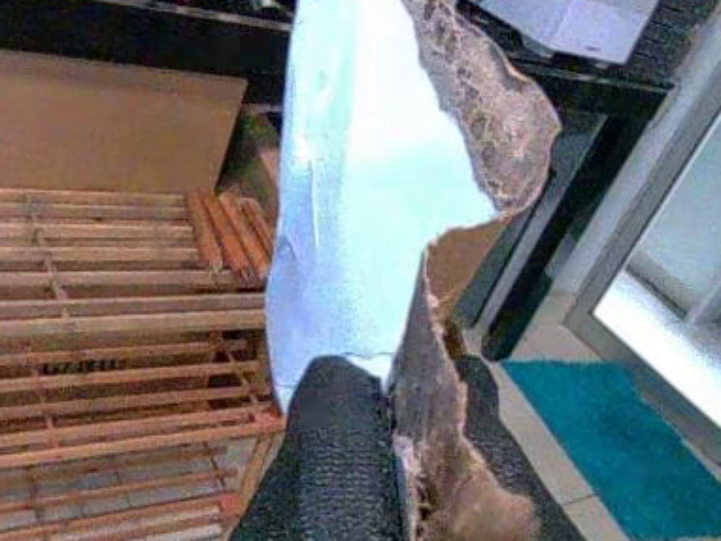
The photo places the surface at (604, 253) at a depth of 170.6 centimeters.
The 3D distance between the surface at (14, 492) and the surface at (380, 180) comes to 103.8 centimeters.
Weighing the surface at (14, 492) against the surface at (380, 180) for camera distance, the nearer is the surface at (380, 180).
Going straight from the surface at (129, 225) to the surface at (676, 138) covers 116.9 centimeters.
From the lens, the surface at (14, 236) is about 79.9 centimeters away.
